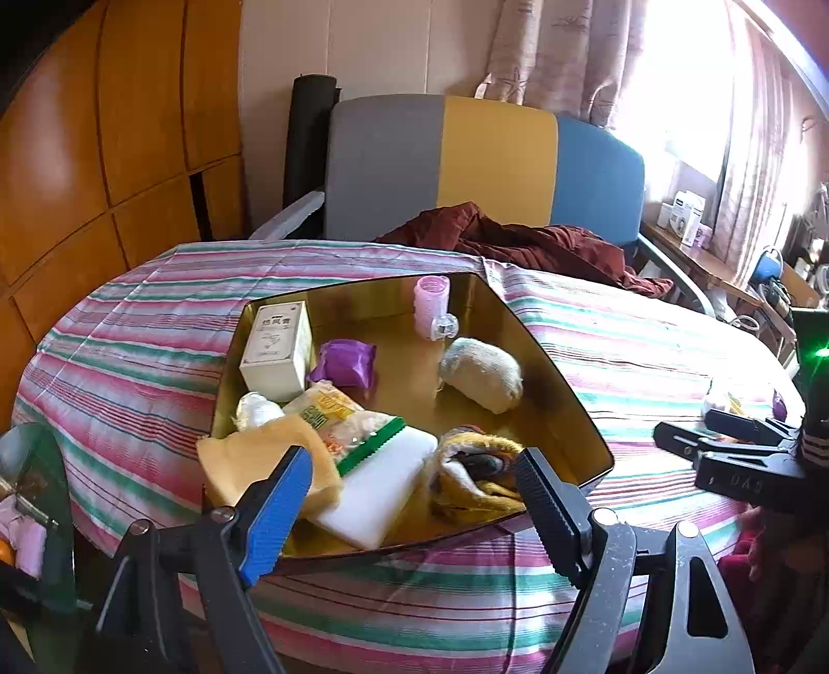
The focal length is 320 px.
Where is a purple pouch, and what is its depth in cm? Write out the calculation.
Location: (345, 361)
Edges: (319, 360), (373, 366)
Size in the image = √((373 - 319)² + (366 - 360)²) = 54 px
Actual size ≈ 5.2 cm
Depth = focal length × actual size / size in the image = 320 × 5.2 / 54 = 30.8 cm
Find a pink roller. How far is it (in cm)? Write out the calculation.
Location: (431, 306)
Edges: (429, 275), (438, 340)
Size in the image = √((438 - 429)² + (340 - 275)²) = 66 px
Actual size ≈ 7.1 cm
Depth = focal length × actual size / size in the image = 320 × 7.1 / 66 = 34.4 cm
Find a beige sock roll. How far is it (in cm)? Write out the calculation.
Location: (484, 374)
Edges: (444, 352), (522, 394)
Size in the image = √((522 - 444)² + (394 - 352)²) = 89 px
Actual size ≈ 7.9 cm
Depth = focal length × actual size / size in the image = 320 × 7.9 / 89 = 28.4 cm
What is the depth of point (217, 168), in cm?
92.1
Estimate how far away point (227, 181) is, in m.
1.01
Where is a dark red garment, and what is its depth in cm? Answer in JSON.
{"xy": [524, 243], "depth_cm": 62.4}
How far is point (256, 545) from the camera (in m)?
0.07
